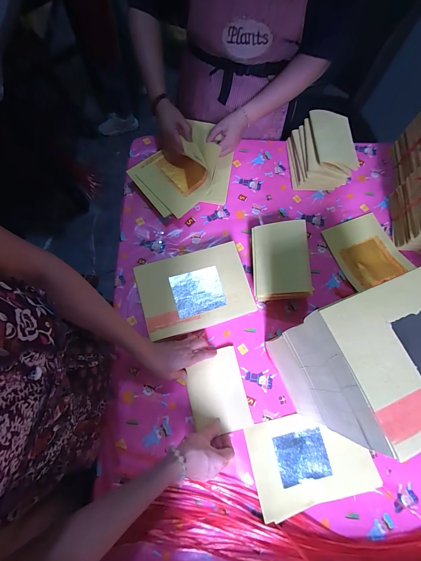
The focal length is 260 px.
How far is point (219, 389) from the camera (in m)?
0.550
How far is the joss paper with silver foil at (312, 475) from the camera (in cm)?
53.9
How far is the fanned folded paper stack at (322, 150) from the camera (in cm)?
69.1
